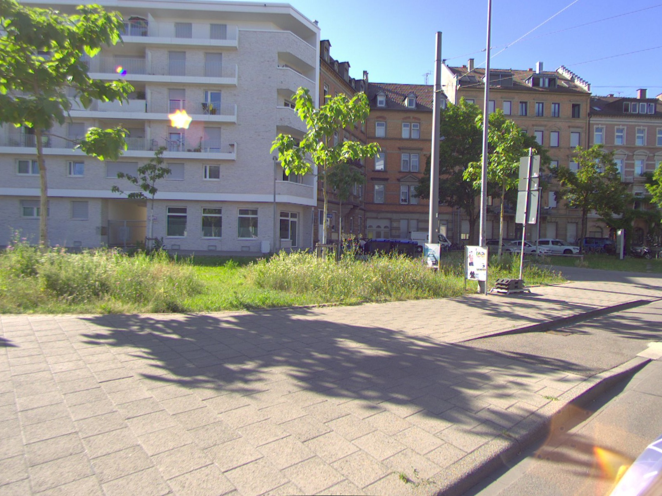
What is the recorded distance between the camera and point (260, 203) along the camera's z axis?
105 feet

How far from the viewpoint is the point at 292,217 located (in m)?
34.7

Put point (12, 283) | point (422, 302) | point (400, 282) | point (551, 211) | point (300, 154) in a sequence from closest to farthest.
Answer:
point (12, 283) < point (422, 302) < point (400, 282) < point (300, 154) < point (551, 211)

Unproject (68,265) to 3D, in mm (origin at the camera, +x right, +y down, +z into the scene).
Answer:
(-5252, 342, 8223)

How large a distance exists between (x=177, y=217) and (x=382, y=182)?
897 inches

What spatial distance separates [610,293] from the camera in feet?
39.0

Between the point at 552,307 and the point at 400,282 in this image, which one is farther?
the point at 400,282

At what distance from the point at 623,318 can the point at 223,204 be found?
91.6ft

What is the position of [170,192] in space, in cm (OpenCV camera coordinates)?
(-1225, -408, 3136)

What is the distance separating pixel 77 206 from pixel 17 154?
5.57 m

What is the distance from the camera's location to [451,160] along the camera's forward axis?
97.4 ft

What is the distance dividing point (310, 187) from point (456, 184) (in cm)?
1180

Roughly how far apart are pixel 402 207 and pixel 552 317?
39.7 m

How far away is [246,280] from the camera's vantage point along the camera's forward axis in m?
11.6

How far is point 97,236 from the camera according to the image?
31.9 meters

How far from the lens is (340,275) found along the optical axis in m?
10.2

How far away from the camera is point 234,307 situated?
7.34 metres

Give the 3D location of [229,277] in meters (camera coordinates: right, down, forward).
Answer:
(-3.06, 0.84, 12.32)

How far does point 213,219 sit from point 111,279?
2887cm

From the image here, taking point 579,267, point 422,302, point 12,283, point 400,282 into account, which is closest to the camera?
point 12,283

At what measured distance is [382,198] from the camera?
47.3m

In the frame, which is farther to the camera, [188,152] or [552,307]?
[188,152]

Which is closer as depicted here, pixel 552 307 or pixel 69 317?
pixel 69 317
